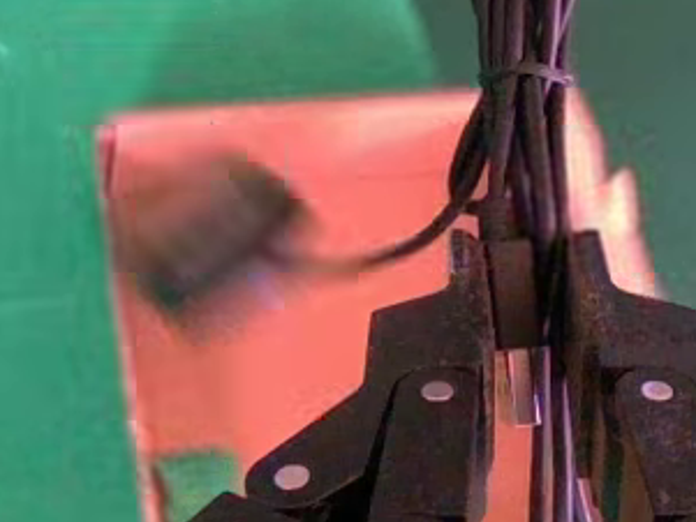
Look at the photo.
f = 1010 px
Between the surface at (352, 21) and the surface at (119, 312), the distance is 0.20 meters.
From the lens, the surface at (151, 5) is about 0.49 meters away.
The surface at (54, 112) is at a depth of 0.44 meters.
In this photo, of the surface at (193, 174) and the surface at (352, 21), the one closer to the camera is the surface at (193, 174).
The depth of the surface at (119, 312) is 0.41 meters.
